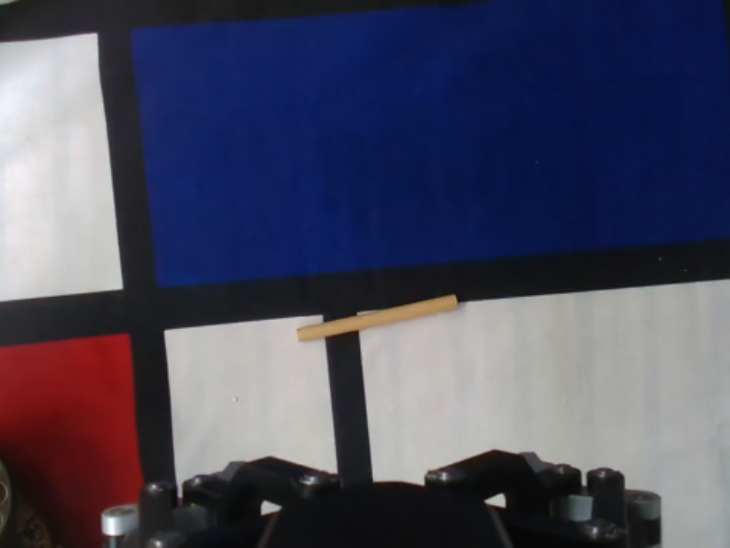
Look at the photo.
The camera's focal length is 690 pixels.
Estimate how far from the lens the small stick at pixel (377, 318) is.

About 42.3 cm.

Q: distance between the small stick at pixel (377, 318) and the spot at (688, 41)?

About 25.9 cm.

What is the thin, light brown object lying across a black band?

A small stick

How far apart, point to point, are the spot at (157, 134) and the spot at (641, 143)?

About 30.0 cm.

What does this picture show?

A black gripper is above a surface with blue, white and red blocks divided by black bands, with a thin tan stick lying on it.

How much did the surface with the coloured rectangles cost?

The photo can't tell me what it cost.

